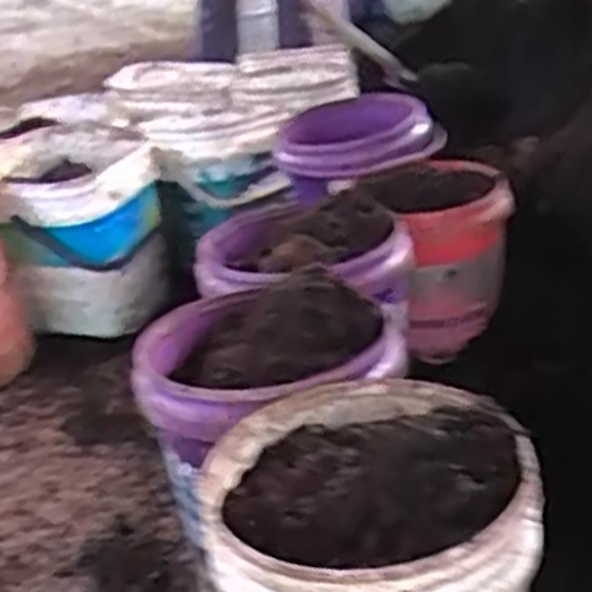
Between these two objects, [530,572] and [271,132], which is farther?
[271,132]

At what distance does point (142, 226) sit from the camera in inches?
74.88

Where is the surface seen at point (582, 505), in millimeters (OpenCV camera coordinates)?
(364, 266, 1159)

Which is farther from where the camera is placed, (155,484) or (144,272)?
(144,272)

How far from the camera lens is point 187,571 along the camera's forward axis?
126.2 centimetres

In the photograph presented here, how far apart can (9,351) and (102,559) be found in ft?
1.952

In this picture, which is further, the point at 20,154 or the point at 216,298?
the point at 20,154

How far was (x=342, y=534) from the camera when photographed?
82.9 cm

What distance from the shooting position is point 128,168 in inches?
73.41

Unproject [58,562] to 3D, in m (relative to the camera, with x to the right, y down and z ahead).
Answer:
(-0.340, 0.382, 1.348)

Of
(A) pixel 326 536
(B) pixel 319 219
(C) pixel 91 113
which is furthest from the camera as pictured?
(C) pixel 91 113

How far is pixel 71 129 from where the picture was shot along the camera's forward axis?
201.4cm

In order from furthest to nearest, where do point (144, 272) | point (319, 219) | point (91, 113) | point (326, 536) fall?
point (91, 113)
point (144, 272)
point (319, 219)
point (326, 536)

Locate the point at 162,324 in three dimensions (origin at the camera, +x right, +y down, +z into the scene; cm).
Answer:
(-16.0, 3.7, 116.2)

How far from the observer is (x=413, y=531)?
0.804 metres

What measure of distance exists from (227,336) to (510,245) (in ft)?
2.345

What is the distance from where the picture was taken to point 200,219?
187.4 cm

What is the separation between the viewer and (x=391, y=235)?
1351mm

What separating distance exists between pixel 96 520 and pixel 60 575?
0.420ft

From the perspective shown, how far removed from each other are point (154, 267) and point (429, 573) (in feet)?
4.082

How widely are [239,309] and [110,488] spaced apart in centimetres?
46.6

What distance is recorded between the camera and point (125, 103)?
2.155 meters

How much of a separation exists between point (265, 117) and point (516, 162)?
1.729ft
